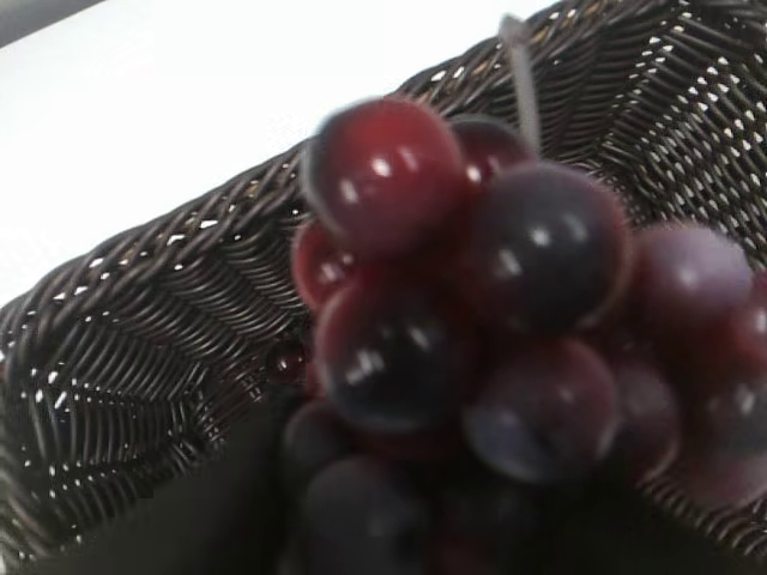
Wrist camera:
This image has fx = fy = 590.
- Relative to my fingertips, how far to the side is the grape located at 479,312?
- right by 1.2 cm
